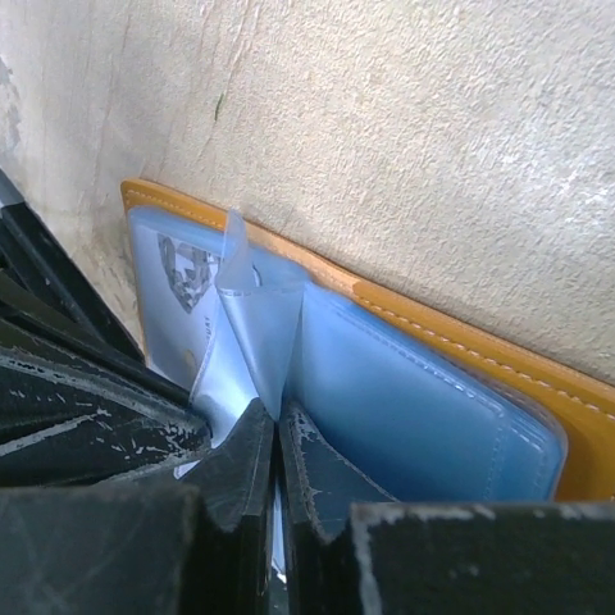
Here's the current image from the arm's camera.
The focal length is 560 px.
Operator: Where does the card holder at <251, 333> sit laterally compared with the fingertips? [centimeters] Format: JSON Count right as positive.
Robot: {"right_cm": -0.6}
